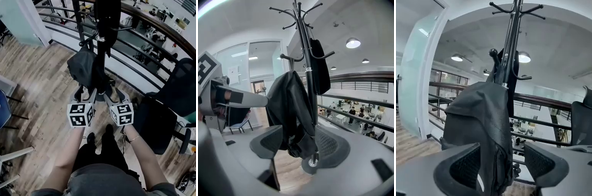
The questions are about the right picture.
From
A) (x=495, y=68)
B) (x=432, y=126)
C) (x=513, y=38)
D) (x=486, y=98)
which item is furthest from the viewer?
(x=432, y=126)

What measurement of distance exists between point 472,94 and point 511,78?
19.2 cm

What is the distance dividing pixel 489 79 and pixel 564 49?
14.036 ft

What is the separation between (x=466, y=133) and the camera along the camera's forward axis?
167mm

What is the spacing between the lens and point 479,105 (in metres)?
0.155

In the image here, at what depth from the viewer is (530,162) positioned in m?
0.078

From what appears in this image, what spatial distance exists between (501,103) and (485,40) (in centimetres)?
396.1

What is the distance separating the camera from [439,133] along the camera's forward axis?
117.6cm

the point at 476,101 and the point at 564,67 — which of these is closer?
the point at 476,101

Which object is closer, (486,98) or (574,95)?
(486,98)

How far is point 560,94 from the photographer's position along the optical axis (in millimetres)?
4321

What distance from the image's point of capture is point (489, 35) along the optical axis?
2.832 metres

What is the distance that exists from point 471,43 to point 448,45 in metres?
1.116

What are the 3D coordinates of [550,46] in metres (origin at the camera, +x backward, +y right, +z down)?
(-2.562, 2.376, -2.340)

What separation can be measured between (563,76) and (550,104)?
529.8 centimetres

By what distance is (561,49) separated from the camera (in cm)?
246.4

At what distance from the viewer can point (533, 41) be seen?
2.685m

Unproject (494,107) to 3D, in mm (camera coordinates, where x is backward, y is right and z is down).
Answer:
(-135, 1, 17)

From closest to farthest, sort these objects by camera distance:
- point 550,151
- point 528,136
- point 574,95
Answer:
point 550,151 < point 528,136 < point 574,95

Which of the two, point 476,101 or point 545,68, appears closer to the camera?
point 476,101

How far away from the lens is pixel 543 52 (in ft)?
10.099

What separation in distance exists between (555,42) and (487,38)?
2.832 m

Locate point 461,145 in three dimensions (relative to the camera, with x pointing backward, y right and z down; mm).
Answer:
(-174, -87, 118)
